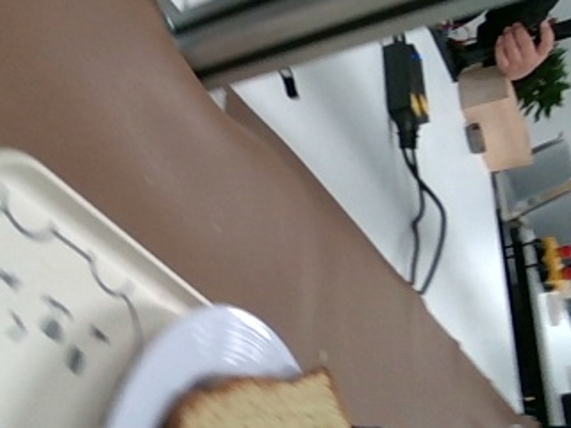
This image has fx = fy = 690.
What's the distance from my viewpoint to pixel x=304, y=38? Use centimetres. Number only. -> 37
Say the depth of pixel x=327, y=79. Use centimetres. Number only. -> 71
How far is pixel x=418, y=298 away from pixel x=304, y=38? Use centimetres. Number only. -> 52
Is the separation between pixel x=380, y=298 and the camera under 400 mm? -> No
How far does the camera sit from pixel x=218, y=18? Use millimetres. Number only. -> 385
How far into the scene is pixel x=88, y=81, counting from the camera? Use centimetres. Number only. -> 33
